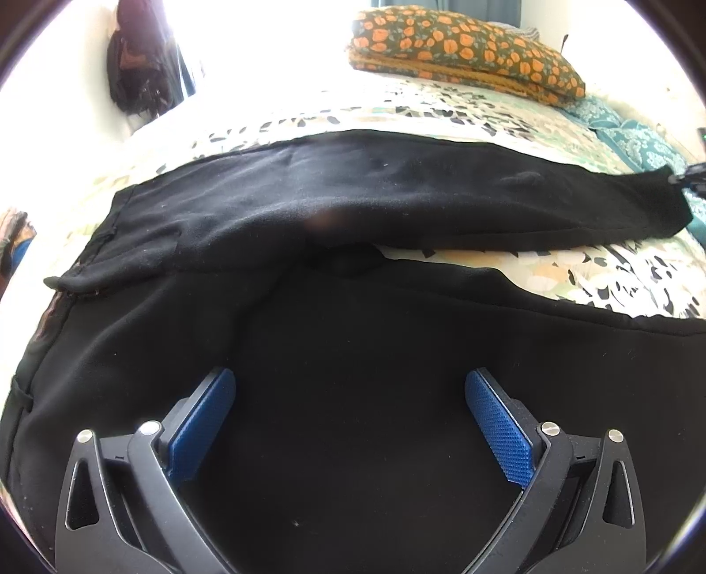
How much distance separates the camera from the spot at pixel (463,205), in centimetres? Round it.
roughly 15 cm

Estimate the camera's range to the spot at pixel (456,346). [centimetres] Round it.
roughly 11 cm

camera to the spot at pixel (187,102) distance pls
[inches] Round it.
roughly 25 in

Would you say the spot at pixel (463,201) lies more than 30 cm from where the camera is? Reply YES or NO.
NO

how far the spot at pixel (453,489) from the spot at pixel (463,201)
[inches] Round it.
roughly 6 in

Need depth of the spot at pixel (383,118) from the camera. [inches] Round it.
roughly 13 in

